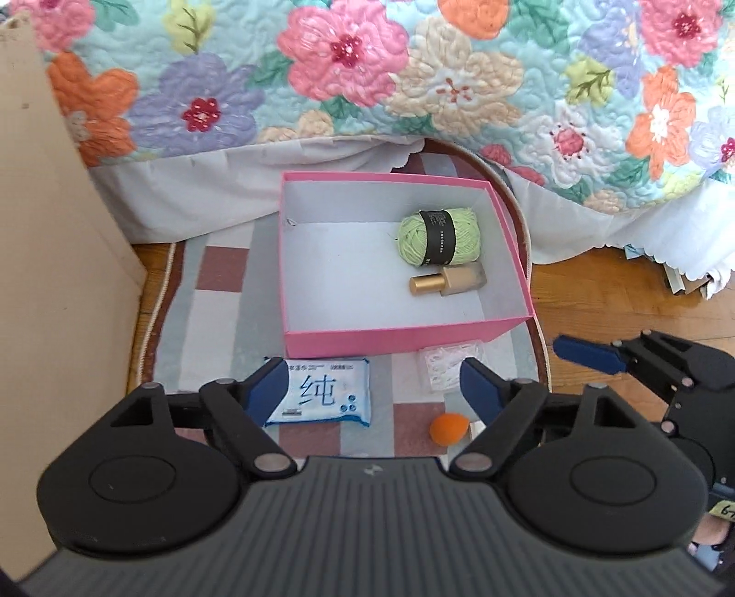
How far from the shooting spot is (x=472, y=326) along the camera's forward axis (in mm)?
360

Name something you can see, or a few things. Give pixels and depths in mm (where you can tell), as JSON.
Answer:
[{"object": "floral quilt", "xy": [414, 69], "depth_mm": 318}, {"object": "green yarn ball", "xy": [439, 237], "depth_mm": 438}, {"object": "blue wipes pack", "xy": [322, 393], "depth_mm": 370}, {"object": "beige panel", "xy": [55, 230]}, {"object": "clear packet", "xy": [443, 368]}, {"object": "orange sponge", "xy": [448, 430], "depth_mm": 363}]

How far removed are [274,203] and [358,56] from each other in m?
0.236

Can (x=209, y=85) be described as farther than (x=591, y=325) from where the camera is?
No

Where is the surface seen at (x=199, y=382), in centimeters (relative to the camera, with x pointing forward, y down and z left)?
(36.2, 11.8, 20.3)

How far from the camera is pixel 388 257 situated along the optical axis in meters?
0.486

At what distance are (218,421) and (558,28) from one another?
394 mm

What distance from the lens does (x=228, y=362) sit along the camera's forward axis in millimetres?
382

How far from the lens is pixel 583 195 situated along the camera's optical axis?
409mm

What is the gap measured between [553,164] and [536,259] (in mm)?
203

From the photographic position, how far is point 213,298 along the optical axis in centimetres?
41.5

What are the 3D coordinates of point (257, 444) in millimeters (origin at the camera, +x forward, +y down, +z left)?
(65, 35, 24)

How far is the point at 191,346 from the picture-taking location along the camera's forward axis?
14.93 inches

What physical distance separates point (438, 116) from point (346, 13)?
0.169 metres

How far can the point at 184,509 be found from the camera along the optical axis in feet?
0.135

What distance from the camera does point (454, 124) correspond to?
1.277 ft

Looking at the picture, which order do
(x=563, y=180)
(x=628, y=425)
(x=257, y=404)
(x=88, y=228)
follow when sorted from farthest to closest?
(x=563, y=180)
(x=88, y=228)
(x=257, y=404)
(x=628, y=425)

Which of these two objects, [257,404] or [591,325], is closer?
[257,404]
